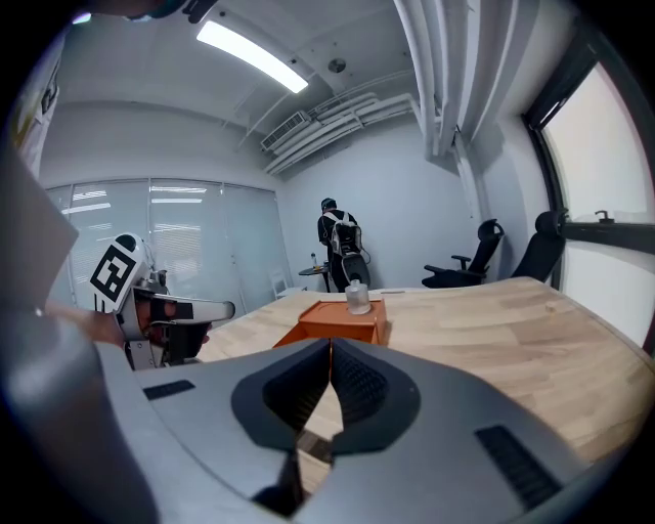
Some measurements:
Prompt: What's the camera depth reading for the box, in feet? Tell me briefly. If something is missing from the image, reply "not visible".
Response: Maybe 1.4 feet.

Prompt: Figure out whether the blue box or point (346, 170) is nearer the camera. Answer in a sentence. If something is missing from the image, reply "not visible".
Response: not visible

